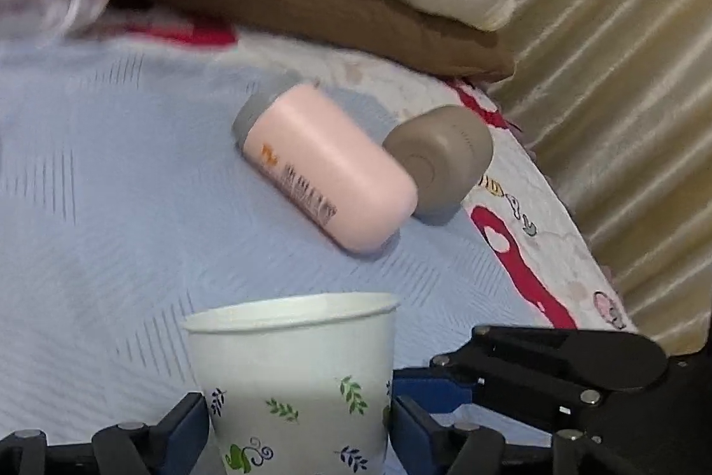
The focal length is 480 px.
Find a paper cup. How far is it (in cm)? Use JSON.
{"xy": [294, 378], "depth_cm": 11.9}
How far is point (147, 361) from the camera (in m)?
0.190
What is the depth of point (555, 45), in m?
0.918
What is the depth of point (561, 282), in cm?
52.4
